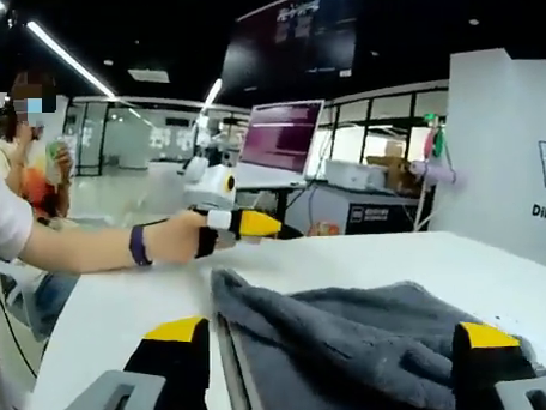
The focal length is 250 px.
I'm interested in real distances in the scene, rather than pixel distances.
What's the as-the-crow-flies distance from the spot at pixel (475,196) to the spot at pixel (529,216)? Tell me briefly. The distance is about 0.63 meters.
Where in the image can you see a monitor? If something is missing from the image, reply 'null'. (281,136)
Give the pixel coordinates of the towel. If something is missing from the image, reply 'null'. (346,367)
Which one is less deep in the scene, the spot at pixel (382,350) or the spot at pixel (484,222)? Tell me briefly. The spot at pixel (382,350) sits closer.
